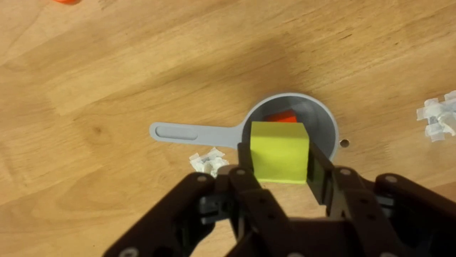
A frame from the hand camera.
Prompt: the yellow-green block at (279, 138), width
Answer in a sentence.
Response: A gripper closing on the yellow-green block at (279, 138) needs an opening of about 3.3 cm.

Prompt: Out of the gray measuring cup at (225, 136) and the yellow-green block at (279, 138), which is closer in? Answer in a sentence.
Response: In this photo, of the gray measuring cup at (225, 136) and the yellow-green block at (279, 138), the one closer to the camera is the yellow-green block.

